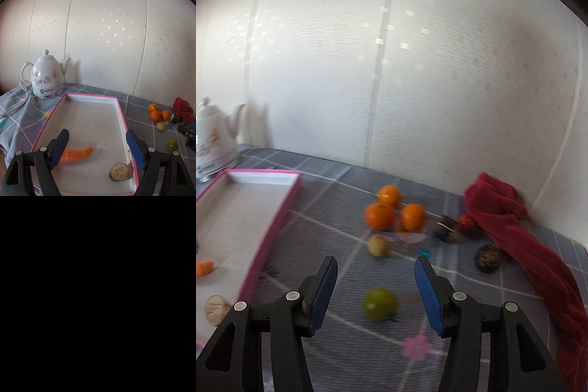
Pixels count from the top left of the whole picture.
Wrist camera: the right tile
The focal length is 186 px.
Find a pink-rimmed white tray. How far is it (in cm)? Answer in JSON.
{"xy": [283, 211], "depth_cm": 24.2}
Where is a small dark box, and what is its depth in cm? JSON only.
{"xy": [447, 230], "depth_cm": 24.1}
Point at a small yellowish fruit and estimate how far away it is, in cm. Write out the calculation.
Position in the image: (377, 245)
Opposite edges: (374, 255), (381, 235)
Size in pixels = √((381 − 374)² + (255 − 235)²) = 21 px
Actual size ≈ 2.6 cm
Distance from the camera = focal length × actual size ÷ size in pixels = 186 × 2.6 ÷ 21 = 23.0 cm
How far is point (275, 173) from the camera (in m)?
0.30
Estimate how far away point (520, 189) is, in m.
0.31
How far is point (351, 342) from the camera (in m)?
0.14
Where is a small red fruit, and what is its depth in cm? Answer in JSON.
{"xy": [466, 221], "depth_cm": 27.1}
